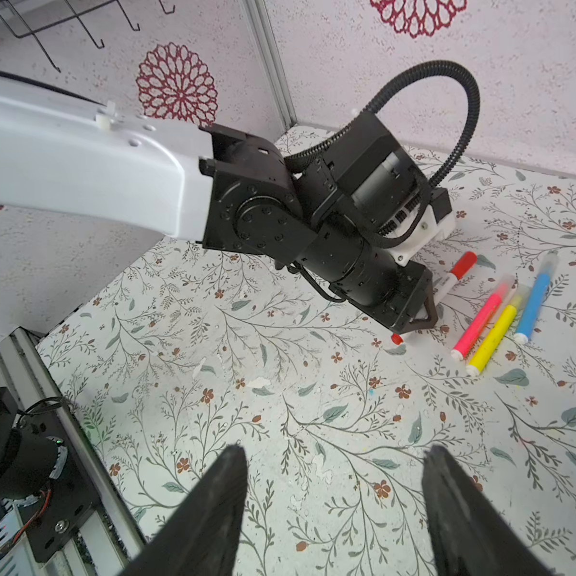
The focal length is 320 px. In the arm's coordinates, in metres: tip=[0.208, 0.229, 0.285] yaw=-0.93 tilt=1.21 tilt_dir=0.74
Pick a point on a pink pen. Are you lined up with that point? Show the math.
Pink pen: pixel (462, 349)
Spot straight below the gripper: (407, 546)
Error right in the image ≈ 0.091 m
Error up in the image ≈ 0.167 m
Image right, in the arm's axes = (cos(yaw), sin(yaw)) = (cos(-0.93), sin(-0.93)) = (0.598, -0.802)
Image up, in the arm's axes = (-sin(yaw), cos(yaw)) = (0.802, 0.598)
Move = error right × image right + error up × image up = 0.091 × (0.598, -0.802) + 0.167 × (0.802, 0.598) = (0.188, 0.027) m
New position = tip + move = (0.208, 0.229) + (0.188, 0.027) = (0.396, 0.256) m
Length of the move = √(0.188² + 0.027²) = 0.190 m
Lined up (within 0.02 m)? 0.190 ≥ 0.02, so no
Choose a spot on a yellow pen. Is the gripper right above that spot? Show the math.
Yellow pen: pixel (516, 303)
Spot straight below the gripper: (407, 546)
Error right in the image ≈ 0.170 m
Error up in the image ≈ 0.218 m
Image right, in the arm's axes = (cos(yaw), sin(yaw)) = (cos(-0.93), sin(-0.93)) = (0.598, -0.802)
Image up, in the arm's axes = (-sin(yaw), cos(yaw)) = (0.802, 0.598)
Move = error right × image right + error up × image up = 0.170 × (0.598, -0.802) + 0.218 × (0.802, 0.598) = (0.276, -0.006) m
New position = tip + move = (0.208, 0.229) + (0.276, -0.006) = (0.484, 0.223) m
Length of the move = √(0.276² + (-0.006)²) = 0.276 m
Lined up (within 0.02 m)? 0.276 ≥ 0.02, so no
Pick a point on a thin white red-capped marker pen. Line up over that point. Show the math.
Thin white red-capped marker pen: pixel (468, 258)
Spot straight below the gripper: (407, 546)
Error right in the image ≈ 0.131 m
Error up in the image ≈ 0.286 m
Image right, in the arm's axes = (cos(yaw), sin(yaw)) = (cos(-0.93), sin(-0.93)) = (0.598, -0.802)
Image up, in the arm's axes = (-sin(yaw), cos(yaw)) = (0.802, 0.598)
Move = error right × image right + error up × image up = 0.131 × (0.598, -0.802) + 0.286 × (0.802, 0.598) = (0.308, 0.066) m
New position = tip + move = (0.208, 0.229) + (0.308, 0.066) = (0.516, 0.295) m
Length of the move = √(0.308² + 0.066²) = 0.315 m
Lined up before the move (within 0.02 m)? 0.315 ≥ 0.02, so no
